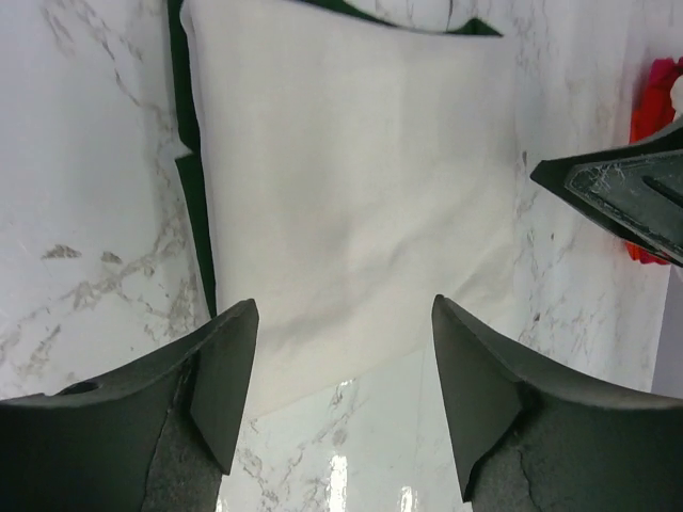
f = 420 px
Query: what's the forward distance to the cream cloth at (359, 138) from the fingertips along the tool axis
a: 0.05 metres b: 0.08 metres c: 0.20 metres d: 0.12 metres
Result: d
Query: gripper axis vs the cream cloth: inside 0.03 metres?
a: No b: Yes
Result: b
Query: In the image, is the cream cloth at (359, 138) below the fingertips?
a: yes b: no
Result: b
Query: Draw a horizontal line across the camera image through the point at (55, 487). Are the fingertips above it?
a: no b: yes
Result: b
